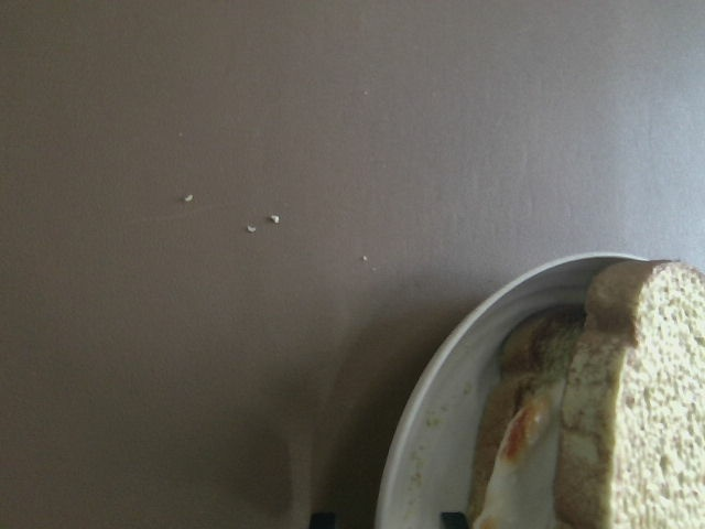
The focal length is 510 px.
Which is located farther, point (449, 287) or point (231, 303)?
point (449, 287)

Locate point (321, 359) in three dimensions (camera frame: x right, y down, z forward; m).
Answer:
(-0.011, 0.031, 0.174)

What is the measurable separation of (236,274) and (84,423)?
0.199 ft

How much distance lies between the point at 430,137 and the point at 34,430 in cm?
16.3

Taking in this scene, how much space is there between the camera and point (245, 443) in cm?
16.2

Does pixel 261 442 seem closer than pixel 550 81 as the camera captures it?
Yes

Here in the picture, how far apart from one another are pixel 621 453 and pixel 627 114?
170mm

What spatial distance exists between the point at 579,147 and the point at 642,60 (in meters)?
0.068

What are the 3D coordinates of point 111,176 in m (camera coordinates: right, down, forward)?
(-0.073, -0.027, 0.154)

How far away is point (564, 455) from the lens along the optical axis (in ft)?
0.501

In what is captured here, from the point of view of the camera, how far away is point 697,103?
26.8 centimetres

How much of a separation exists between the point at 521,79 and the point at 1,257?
20.4 cm

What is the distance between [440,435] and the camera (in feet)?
0.610

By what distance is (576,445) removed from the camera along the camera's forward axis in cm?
15.1

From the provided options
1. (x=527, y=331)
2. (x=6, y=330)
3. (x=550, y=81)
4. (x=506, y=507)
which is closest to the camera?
(x=6, y=330)

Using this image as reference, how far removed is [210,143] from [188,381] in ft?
0.249

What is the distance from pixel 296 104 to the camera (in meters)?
0.180

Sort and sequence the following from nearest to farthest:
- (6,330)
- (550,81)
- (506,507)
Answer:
(6,330)
(506,507)
(550,81)

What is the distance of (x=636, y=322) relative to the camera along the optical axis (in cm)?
15.9

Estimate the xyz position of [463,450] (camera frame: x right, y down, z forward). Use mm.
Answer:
(41, 67, 189)

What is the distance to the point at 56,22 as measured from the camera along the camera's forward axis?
152mm

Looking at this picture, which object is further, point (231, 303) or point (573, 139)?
point (573, 139)

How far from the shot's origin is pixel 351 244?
0.183 metres
